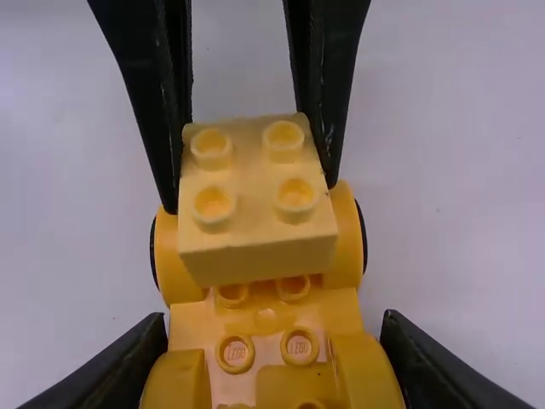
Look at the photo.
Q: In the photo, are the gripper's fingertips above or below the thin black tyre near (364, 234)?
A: Below.
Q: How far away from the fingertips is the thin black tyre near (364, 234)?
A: About 37 millimetres.
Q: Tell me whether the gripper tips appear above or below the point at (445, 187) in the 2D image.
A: Below.
